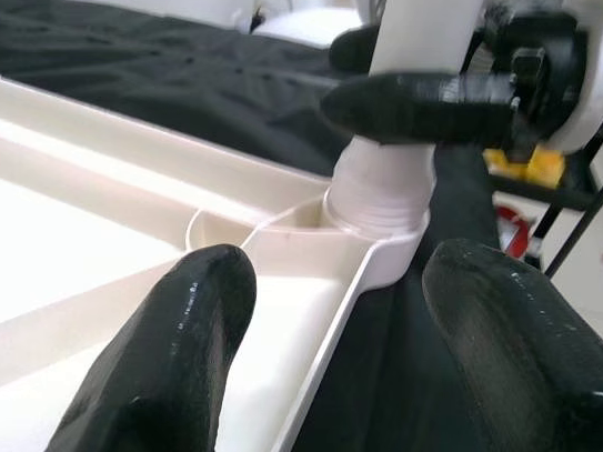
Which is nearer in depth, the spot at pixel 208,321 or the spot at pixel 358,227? the spot at pixel 208,321
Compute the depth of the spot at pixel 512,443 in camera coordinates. 6.5 cm
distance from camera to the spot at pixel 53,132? 29.0 cm
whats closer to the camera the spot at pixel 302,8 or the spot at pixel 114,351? the spot at pixel 114,351
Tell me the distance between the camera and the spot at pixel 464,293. 8.0 cm
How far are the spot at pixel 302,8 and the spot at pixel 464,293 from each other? 109.0 cm
